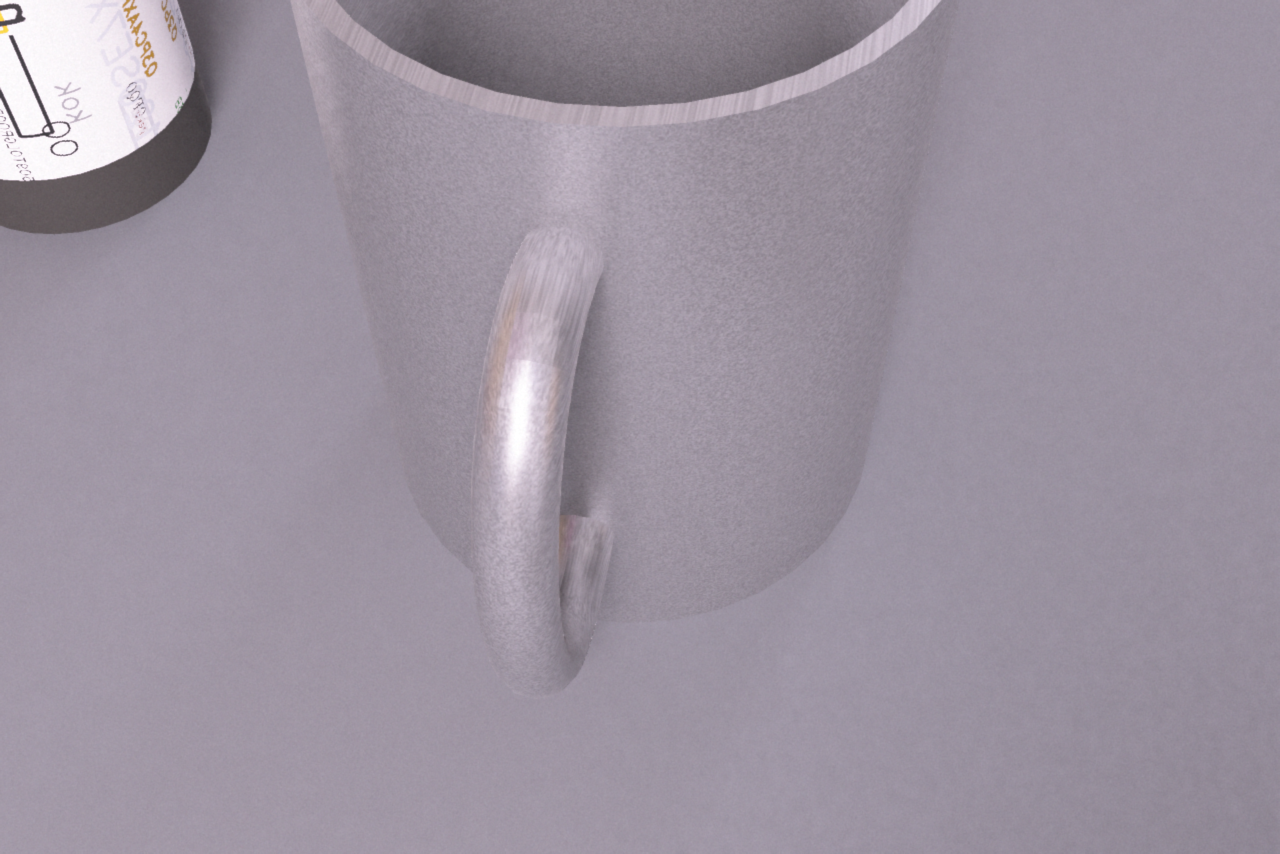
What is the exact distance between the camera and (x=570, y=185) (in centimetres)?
16.9

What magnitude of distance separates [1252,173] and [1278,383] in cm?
5.3

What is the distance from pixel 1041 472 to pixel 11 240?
20.1 cm

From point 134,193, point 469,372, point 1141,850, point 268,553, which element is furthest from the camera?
point 134,193

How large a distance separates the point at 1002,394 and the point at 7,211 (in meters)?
0.193

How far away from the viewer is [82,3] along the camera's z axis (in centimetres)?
26.6

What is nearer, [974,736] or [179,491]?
[974,736]

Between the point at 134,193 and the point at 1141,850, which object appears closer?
the point at 1141,850

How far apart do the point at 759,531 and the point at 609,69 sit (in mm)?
84

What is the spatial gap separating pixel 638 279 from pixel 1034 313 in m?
0.131

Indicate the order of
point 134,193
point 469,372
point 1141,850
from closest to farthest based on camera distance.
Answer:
point 469,372
point 1141,850
point 134,193

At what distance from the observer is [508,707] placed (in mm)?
243

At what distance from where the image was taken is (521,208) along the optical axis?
17.4 centimetres

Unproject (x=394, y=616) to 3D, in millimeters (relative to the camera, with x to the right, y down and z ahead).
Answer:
(-40, 31, 252)

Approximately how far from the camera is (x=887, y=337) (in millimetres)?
232

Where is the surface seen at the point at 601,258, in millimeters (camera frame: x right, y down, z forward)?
(-4, -19, 178)

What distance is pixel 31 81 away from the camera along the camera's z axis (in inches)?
10.66

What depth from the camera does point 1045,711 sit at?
242 mm

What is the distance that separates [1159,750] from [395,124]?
15.2cm

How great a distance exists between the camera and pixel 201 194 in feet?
1.009

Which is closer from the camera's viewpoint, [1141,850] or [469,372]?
[469,372]

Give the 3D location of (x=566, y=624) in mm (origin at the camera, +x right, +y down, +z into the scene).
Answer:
(-10, 27, 212)

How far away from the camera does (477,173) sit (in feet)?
0.562
